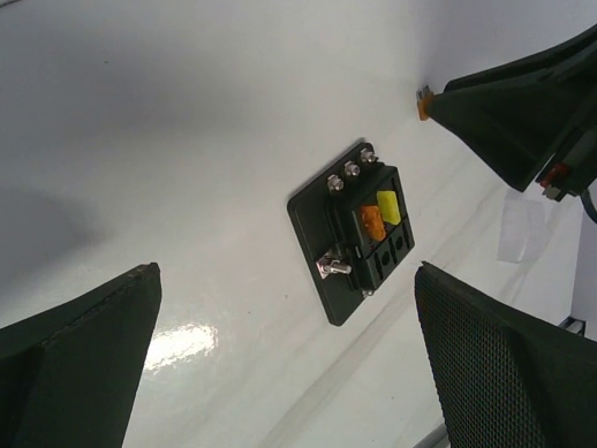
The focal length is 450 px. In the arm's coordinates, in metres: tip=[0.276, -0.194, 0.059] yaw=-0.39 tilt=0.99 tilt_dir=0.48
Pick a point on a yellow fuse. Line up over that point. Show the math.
Yellow fuse: at (385, 196)
Where the gripper would land: (182, 242)
Gap right in the image: about 0.107 m
Gap up in the image: about 0.011 m
Image right, in the arm's axes = (cos(yaw), sin(yaw)) = (cos(-0.39), sin(-0.39)) = (0.925, -0.380)
Image up, in the arm's axes = (-sin(yaw), cos(yaw)) = (0.380, 0.925)
Move = gap right * image right + gap up * image up = 0.107 * (0.925, -0.380) + 0.011 * (0.380, 0.925) = (0.103, -0.030) m
Target = tip + move = (0.276, -0.194) + (0.103, -0.030) = (0.379, -0.224) m
Distance to move = sqrt(0.103^2 + (-0.030)^2) = 0.107 m
Lined up to begin with (within 0.02 m)? 0.107 >= 0.02, so no
